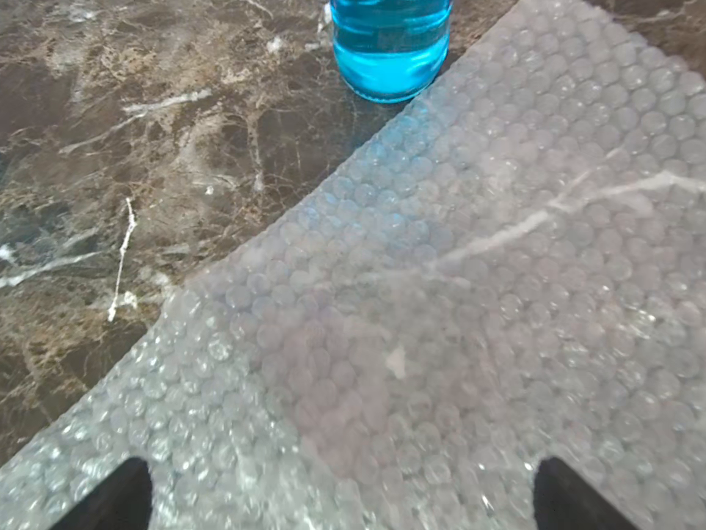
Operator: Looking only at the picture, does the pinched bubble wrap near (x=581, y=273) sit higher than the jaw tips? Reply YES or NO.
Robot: YES
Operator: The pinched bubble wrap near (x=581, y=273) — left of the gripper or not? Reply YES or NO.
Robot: NO
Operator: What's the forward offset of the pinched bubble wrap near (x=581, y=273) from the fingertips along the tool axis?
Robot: 8.7cm
